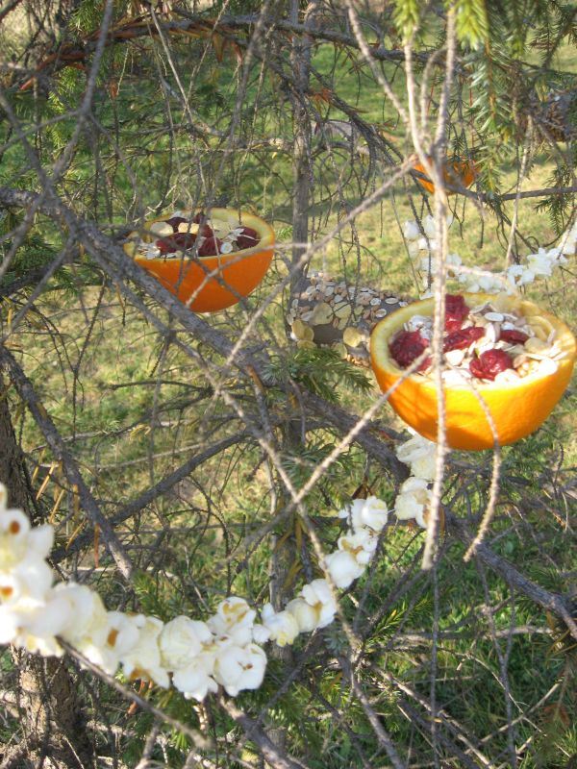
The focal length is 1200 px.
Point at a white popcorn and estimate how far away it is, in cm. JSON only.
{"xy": [84, 616], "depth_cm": 41.8}
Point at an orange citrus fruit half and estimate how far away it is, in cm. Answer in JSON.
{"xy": [211, 270], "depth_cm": 61.4}
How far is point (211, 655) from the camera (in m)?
0.46
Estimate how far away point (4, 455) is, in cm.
64.2
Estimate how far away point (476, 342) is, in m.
0.55
